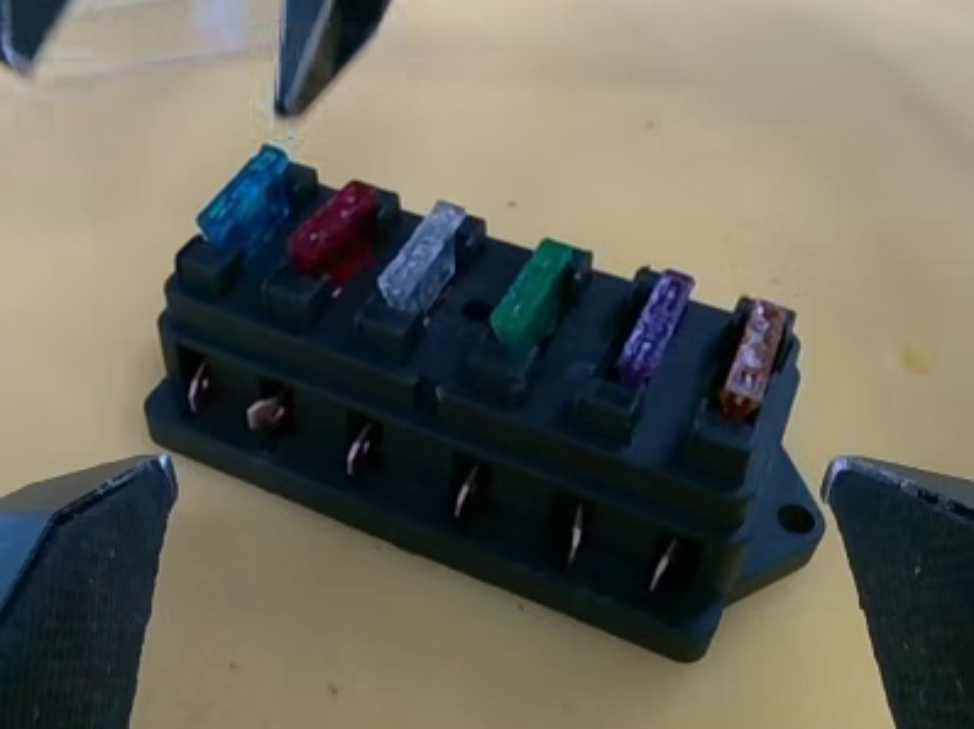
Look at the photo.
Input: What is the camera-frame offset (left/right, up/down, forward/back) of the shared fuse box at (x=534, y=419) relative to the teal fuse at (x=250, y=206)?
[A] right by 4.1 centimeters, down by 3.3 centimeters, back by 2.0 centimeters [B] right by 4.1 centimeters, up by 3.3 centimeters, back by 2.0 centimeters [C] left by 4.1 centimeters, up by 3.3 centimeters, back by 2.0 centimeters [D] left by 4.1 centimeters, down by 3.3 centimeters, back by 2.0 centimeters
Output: [A]
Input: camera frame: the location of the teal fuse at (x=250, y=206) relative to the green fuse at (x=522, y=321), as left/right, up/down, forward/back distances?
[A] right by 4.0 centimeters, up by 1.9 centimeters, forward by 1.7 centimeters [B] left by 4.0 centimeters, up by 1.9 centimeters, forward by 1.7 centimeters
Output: [B]
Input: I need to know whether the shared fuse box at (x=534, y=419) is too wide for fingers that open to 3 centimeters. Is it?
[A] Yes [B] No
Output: [A]
